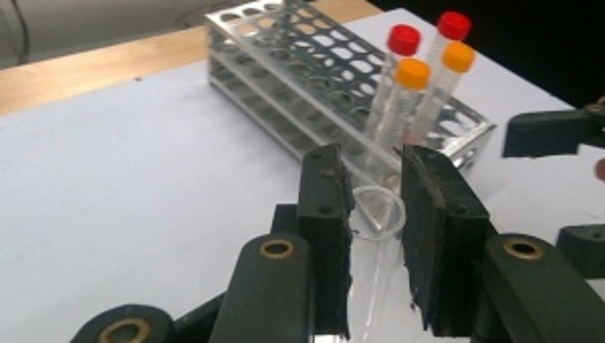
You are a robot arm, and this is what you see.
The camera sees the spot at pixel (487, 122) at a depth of 12.8 in.
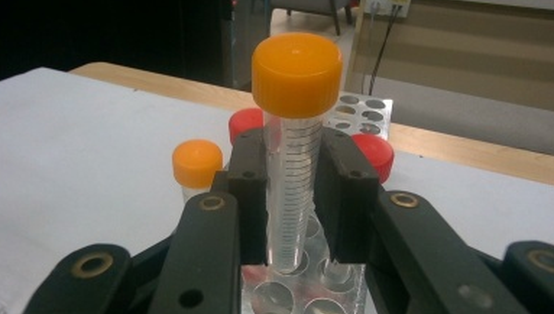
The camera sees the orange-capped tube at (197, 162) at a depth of 4.9 in.
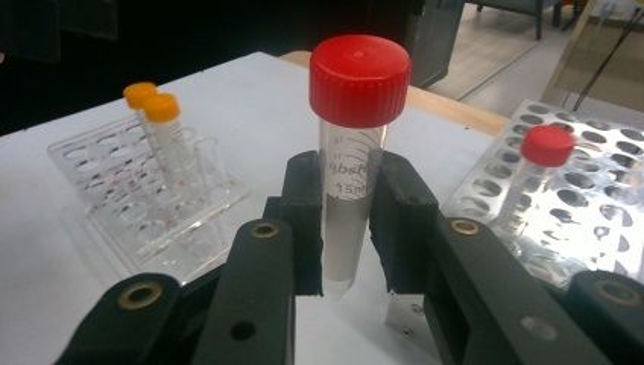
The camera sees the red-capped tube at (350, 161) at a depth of 2.8 in.
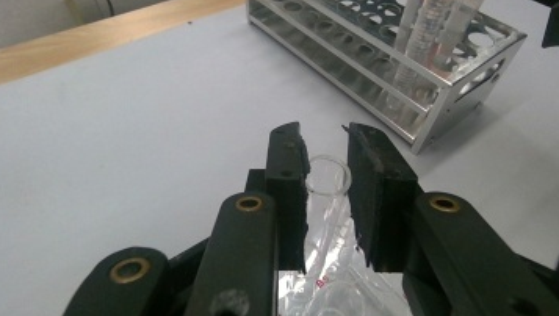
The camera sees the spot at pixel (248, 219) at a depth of 2.7 in.
